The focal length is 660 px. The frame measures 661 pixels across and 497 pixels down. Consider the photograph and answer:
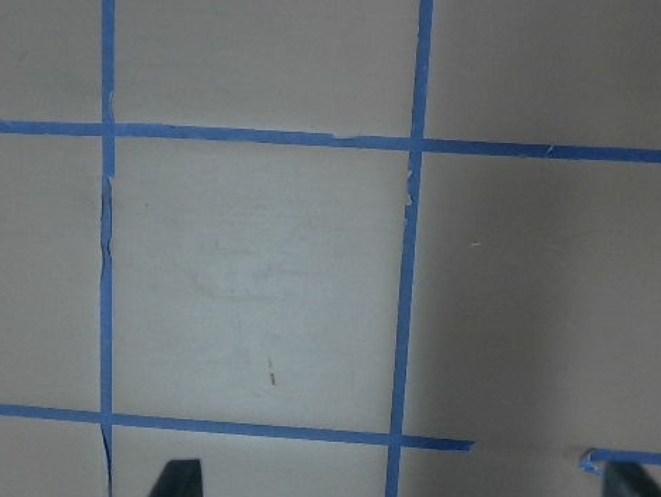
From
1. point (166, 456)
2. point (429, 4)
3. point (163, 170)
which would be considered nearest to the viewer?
point (429, 4)

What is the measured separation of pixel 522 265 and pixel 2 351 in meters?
0.430

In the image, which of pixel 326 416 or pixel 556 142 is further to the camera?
pixel 326 416

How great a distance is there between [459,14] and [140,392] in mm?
392

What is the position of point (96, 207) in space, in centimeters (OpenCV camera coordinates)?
(-18.6, -3.3, 52.7)

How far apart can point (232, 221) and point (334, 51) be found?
15.3cm

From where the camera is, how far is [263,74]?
501mm

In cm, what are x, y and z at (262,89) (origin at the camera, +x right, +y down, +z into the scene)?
(-5.2, -12.2, 50.3)

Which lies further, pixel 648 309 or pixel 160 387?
pixel 160 387

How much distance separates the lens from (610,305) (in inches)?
19.96

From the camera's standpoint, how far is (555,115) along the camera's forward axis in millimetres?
489

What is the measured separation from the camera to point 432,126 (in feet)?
1.631

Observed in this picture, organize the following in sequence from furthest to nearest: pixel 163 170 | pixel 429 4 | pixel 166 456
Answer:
pixel 166 456 → pixel 163 170 → pixel 429 4

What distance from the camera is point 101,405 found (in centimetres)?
55.3

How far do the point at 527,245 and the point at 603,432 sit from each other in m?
0.165

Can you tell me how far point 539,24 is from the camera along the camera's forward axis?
1.575 ft

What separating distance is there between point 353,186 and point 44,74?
0.255 meters

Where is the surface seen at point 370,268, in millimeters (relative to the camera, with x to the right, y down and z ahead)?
(31, 16, 517)

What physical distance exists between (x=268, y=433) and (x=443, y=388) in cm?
14.9

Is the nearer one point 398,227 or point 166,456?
point 398,227

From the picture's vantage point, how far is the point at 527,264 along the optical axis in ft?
1.665

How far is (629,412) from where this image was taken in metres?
0.518

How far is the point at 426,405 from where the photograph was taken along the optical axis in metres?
0.531
